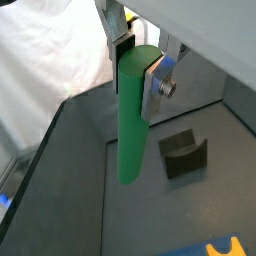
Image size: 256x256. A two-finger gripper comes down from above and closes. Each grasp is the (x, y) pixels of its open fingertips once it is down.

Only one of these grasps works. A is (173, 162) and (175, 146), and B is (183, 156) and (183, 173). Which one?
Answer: B

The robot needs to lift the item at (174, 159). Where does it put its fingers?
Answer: [[186, 151], [208, 160]]

